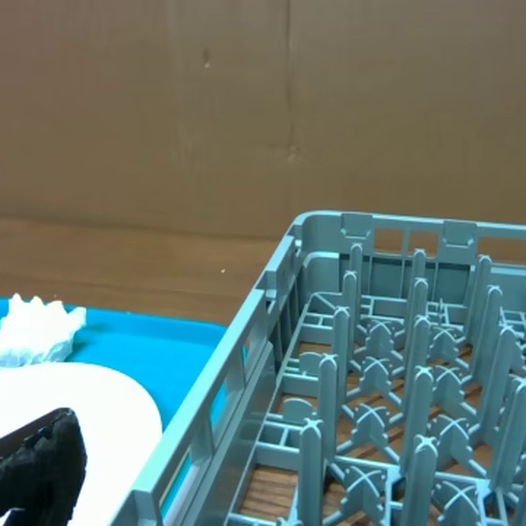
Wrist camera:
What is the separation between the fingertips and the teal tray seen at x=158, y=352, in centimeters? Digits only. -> 34.6
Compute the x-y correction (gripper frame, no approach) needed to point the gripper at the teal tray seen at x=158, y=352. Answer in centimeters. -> 13.1 left, 17.3 down
